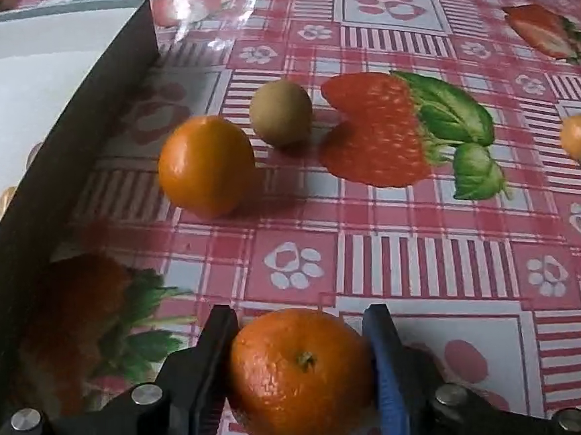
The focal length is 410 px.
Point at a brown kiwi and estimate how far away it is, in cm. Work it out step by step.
Position in the image: (281, 111)
Edge pixels: (281, 78), (281, 149)
Size in the image = 149 - 78 = 71 px
Physical size ≈ 2.9 cm
Distance = focal length × physical size / size in the image = 410 × 2.9 / 71 = 16.7 cm
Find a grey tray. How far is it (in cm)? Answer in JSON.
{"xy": [41, 180], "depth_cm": 12.8}
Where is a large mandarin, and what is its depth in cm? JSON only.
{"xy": [299, 380], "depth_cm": 8.7}
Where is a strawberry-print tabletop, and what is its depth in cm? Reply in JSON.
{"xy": [430, 234], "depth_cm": 15.0}
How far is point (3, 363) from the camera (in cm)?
10.8
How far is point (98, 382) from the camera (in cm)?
11.6
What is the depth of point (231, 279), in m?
0.14
